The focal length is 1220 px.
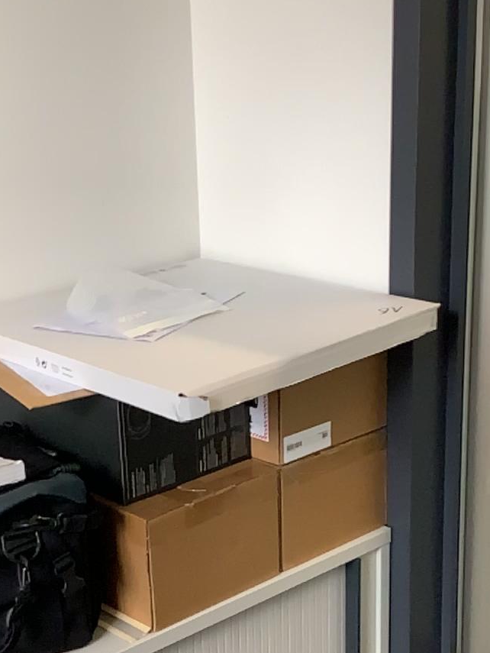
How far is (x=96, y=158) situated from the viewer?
2.01m

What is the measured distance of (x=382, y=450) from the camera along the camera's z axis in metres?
1.91

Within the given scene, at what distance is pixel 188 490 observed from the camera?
166cm

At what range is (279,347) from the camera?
1.64 metres

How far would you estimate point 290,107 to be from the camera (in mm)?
1966

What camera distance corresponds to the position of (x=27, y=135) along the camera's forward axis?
6.25ft

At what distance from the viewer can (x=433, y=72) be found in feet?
5.89

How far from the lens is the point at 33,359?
5.46ft

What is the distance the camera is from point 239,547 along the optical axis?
175cm

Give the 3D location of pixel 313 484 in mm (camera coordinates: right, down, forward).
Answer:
(104, 239, 1829)
